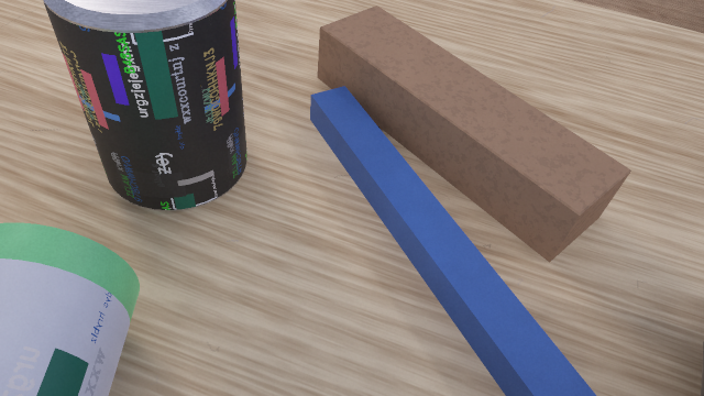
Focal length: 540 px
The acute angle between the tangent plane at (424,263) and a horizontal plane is 90 degrees.
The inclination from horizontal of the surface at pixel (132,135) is 90 degrees.
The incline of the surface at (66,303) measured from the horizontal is 42 degrees.
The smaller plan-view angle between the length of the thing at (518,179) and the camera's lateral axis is 49 degrees.
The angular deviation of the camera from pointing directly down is 42 degrees.
